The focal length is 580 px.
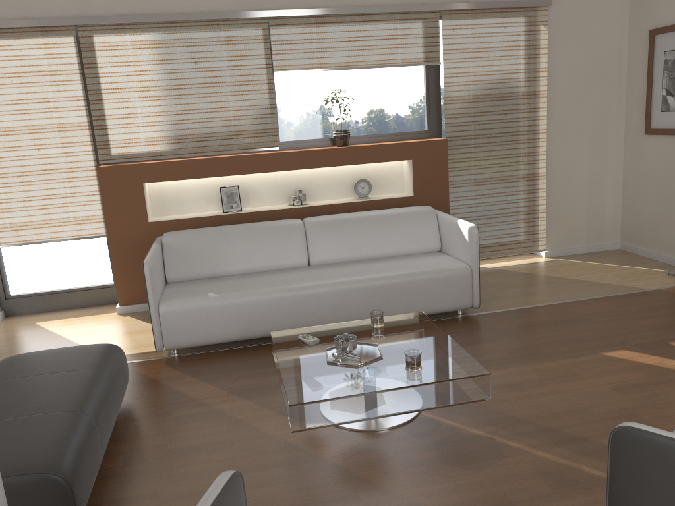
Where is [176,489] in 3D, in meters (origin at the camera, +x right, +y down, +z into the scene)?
(-0.66, 0.98, 2.42)

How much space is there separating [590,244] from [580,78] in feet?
5.15

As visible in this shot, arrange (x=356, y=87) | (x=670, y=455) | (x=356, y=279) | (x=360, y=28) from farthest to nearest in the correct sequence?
(x=356, y=87) > (x=360, y=28) > (x=356, y=279) > (x=670, y=455)

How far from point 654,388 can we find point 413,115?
319 centimetres

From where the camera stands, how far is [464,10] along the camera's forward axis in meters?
4.95

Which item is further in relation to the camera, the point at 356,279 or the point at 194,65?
the point at 194,65

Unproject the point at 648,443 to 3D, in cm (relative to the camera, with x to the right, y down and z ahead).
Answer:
(75, 46, 141)

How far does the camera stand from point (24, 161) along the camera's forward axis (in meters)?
4.52

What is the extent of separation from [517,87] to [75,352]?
4151 millimetres

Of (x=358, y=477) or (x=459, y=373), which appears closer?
(x=358, y=477)

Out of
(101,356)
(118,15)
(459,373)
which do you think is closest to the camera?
(459,373)

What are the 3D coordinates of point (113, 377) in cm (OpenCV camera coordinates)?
(-111, 62, 290)

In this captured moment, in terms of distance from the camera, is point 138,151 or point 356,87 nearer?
point 138,151

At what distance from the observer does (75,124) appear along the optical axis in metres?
4.54

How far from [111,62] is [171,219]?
1.28 meters

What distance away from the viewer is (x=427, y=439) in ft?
8.68

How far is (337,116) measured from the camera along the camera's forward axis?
508 cm

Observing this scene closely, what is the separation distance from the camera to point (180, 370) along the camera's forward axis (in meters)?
3.60

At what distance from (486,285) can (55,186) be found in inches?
140

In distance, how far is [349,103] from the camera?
5.19m

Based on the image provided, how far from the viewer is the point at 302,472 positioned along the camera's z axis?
2.47 m

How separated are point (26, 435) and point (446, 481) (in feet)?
5.40

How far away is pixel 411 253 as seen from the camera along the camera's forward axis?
4.55 meters
